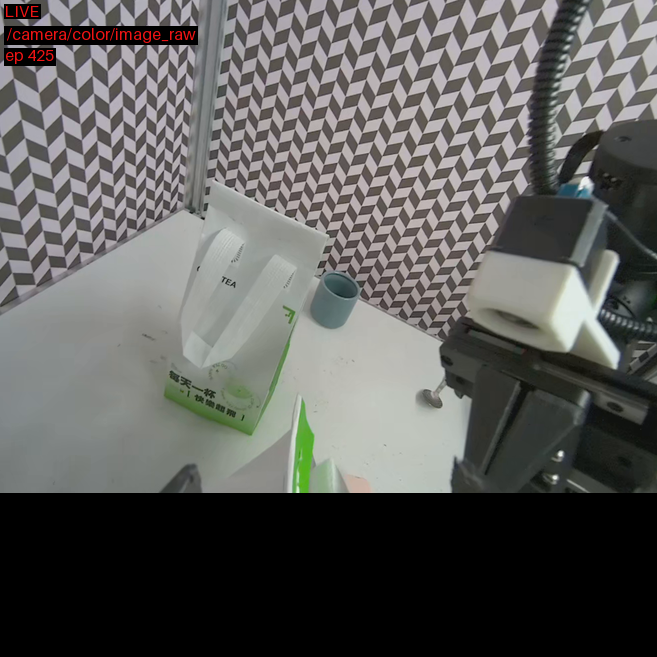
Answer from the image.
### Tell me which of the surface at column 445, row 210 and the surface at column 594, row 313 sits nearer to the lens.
The surface at column 594, row 313

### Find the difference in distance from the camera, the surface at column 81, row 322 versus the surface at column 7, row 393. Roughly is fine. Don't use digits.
Ten centimetres

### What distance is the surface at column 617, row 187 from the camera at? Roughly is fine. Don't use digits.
Seventeen centimetres

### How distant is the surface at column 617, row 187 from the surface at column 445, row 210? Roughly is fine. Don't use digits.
Fifty centimetres

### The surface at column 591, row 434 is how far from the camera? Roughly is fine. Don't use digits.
Sixteen centimetres

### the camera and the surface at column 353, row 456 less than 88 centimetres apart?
Yes

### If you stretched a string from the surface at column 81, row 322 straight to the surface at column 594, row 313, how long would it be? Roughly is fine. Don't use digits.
Fifty-four centimetres

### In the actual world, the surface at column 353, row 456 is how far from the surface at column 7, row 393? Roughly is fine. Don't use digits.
Forty-one centimetres

